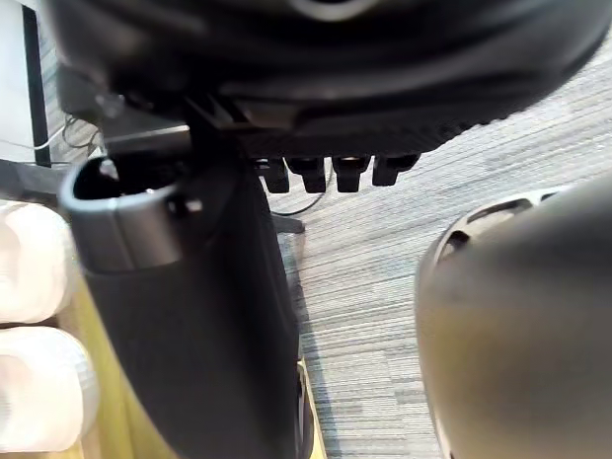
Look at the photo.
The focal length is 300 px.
> Is point (x=86, y=95) farther from the camera than point (x=584, y=325)? Yes or no?
No
> Of point (x=544, y=207) and point (x=35, y=126), which one is farther from the camera? Reply in plain English.
Point (x=35, y=126) is deeper.
> Check whether the distance from the camera to point (x=486, y=169) exceeds 300 millimetres. Yes or no?
Yes
> what is distance of point (x=21, y=334) to the camera
Give it in mm. Reply in plain English.
Estimated at 195 millimetres.
> how far away is point (x=86, y=431) from the camera in this shot
Give it in mm. Reply in plain English.
Estimated at 187 millimetres.
> How far apart, point to point, are point (x=86, y=431) and point (x=86, y=95) in mm? Reply in plain English.
It's about 227 millimetres.
